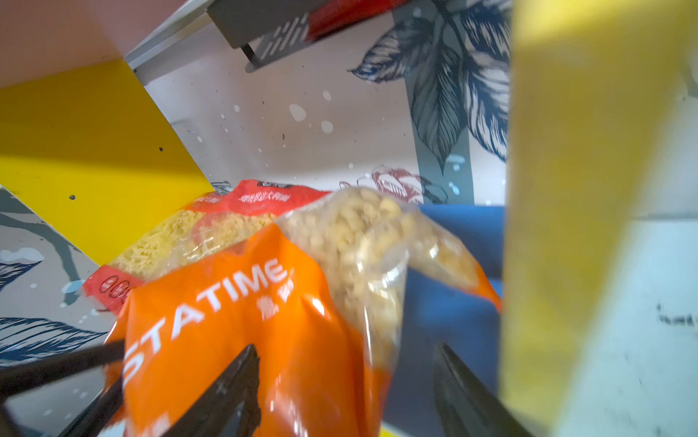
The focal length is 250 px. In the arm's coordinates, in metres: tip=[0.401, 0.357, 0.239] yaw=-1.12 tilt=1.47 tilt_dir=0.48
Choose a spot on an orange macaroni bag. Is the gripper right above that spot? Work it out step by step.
Orange macaroni bag: pixel (301, 292)
Spot straight below the gripper: (371, 404)
Offset right in the picture ≈ -0.032 m
Offset up in the picture ≈ 0.049 m
Picture right, in the arm's axes = (cos(yaw), sin(yaw)) = (cos(-1.12), sin(-1.12)) = (0.436, -0.900)
Picture up, in the arm's axes = (-sin(yaw), cos(yaw)) = (0.900, 0.436)
Move = offset right × picture right + offset up × picture up = -0.032 × (0.436, -0.900) + 0.049 × (0.900, 0.436) = (0.030, 0.050) m
New position = tip + move = (0.401, 0.357) + (0.030, 0.050) = (0.431, 0.407) m
Length of the move = √(0.030² + 0.050²) = 0.058 m
Lined up (within 0.02 m)? 0.058 ≥ 0.02, so no
